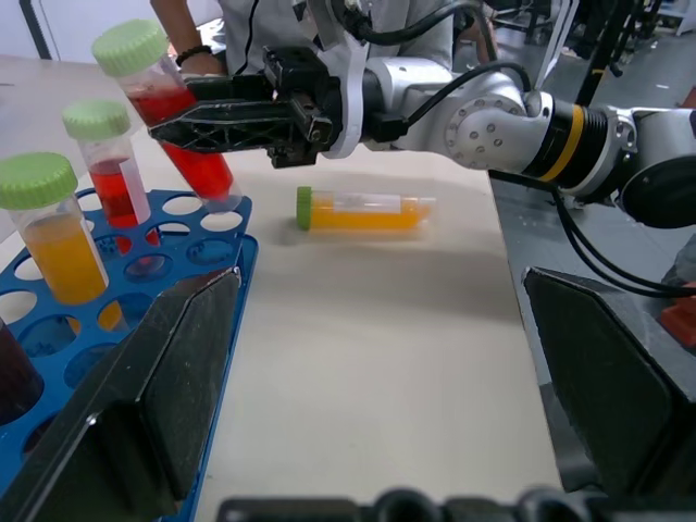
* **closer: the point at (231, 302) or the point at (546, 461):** The point at (231, 302).
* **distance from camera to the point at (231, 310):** 10 cm.
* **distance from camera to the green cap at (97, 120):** 23 cm.
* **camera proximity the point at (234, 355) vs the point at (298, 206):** The point at (234, 355).
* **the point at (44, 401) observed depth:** 18 cm.
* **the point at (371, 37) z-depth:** 23 cm.
